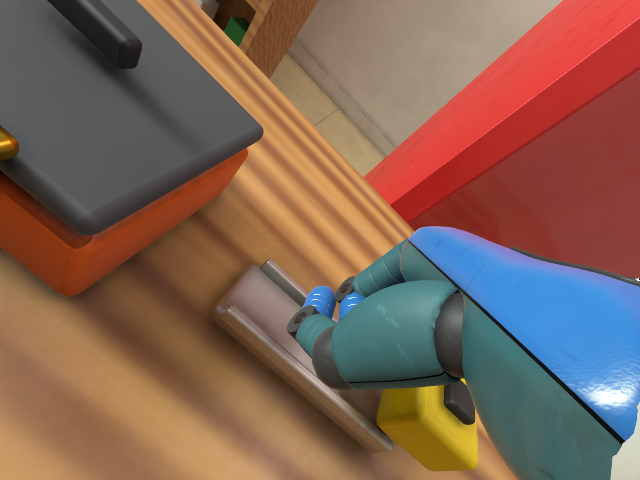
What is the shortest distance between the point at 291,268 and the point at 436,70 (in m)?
2.500

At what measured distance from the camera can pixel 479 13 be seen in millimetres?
1978

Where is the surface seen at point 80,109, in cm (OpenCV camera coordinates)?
(-9.1, -4.9, 11.6)

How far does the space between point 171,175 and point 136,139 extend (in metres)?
0.019

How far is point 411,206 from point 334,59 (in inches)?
88.75

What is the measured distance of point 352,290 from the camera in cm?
15.0

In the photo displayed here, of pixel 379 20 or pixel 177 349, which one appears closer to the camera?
pixel 177 349

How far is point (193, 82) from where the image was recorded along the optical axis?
16.6 cm

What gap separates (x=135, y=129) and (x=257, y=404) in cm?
15.0

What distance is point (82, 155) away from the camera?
0.354ft

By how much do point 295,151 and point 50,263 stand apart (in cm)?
24.4

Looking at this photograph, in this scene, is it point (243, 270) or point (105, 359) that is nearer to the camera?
point (105, 359)

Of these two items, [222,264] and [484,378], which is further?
[222,264]

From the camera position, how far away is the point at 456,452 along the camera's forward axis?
15.9 centimetres

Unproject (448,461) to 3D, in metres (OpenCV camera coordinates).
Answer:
(0.069, 0.119, 0.165)

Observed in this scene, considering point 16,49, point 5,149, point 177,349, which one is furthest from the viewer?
point 177,349

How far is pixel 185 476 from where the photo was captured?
0.444 feet

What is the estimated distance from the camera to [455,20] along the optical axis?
2037 millimetres

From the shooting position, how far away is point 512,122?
48.0 centimetres

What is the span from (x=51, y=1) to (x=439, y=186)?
55.9 centimetres

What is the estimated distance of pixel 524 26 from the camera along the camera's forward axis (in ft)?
6.357

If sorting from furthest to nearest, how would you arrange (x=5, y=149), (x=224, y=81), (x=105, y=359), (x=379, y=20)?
1. (x=379, y=20)
2. (x=224, y=81)
3. (x=105, y=359)
4. (x=5, y=149)

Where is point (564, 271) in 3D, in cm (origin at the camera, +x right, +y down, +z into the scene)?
(5.2, 0.7, 6.5)
